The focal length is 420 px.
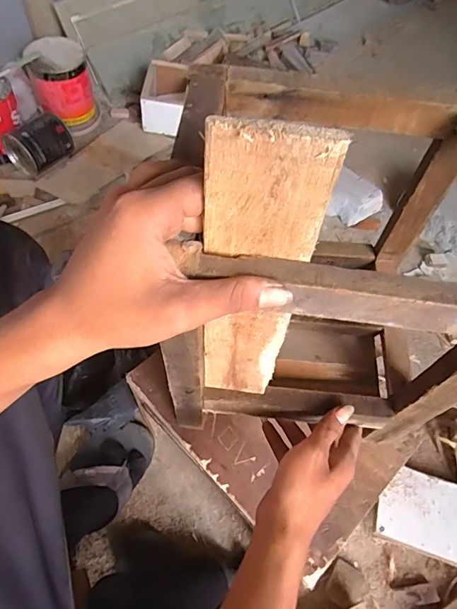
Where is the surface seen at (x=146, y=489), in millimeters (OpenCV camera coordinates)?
(-136, 309, 707)

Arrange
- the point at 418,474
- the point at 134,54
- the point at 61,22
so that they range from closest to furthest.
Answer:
1. the point at 418,474
2. the point at 61,22
3. the point at 134,54

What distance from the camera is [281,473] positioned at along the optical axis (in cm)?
36.7

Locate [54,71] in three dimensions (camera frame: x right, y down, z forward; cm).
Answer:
(-43.6, -58.5, 106.3)

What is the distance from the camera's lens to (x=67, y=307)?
0.736 feet

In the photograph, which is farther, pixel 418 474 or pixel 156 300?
pixel 418 474

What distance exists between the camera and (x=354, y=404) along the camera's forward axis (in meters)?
0.42

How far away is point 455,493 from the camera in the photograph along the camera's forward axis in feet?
2.24

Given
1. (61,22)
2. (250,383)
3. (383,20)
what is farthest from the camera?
(383,20)

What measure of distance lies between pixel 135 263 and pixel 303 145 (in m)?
0.10

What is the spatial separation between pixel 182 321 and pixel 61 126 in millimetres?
989

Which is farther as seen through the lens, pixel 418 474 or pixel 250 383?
pixel 418 474

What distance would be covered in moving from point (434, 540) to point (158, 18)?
4.825 feet

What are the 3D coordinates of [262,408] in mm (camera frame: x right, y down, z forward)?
(33, 103, 422)

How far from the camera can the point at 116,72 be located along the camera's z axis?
1302mm

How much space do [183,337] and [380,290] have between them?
14.4 cm

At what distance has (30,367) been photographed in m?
0.24

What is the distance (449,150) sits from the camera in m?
0.37

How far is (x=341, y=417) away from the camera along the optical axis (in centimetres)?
40.8

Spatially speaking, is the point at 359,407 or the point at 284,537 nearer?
the point at 284,537

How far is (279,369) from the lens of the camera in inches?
18.57

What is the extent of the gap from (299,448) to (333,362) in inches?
5.34

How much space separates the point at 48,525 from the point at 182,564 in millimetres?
289
